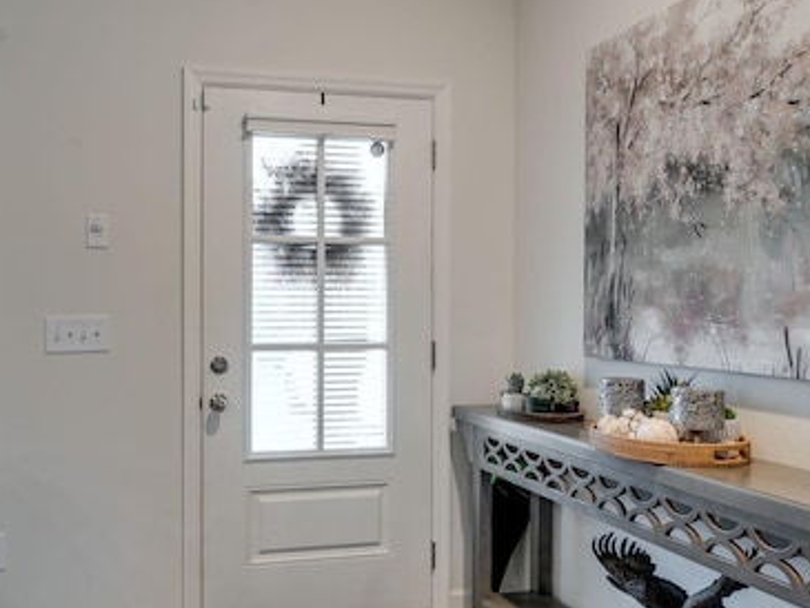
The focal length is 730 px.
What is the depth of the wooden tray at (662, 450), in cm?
172.5
